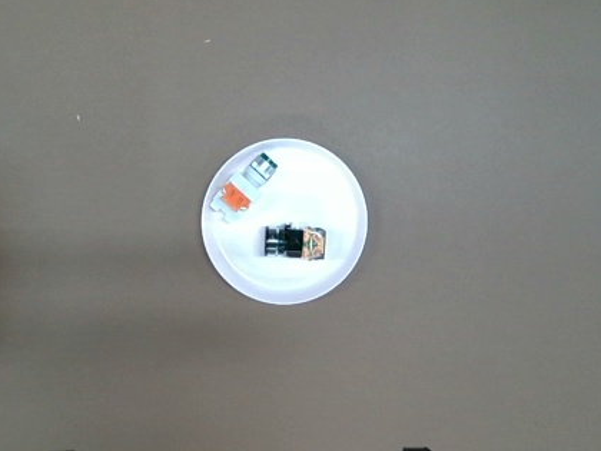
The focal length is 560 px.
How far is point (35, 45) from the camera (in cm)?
60.7
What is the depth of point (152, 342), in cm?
64.9
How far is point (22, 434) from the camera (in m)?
0.664
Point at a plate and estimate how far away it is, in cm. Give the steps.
Pixel: (311, 191)
Endpoints: (202, 221), (367, 221)
Span in pixels = 367 - 202 = 165 px
True span ≈ 18.3 cm
Distance from the camera = focal length · true span / span in pixels = 560 · 18.3 / 165 = 62.1 cm
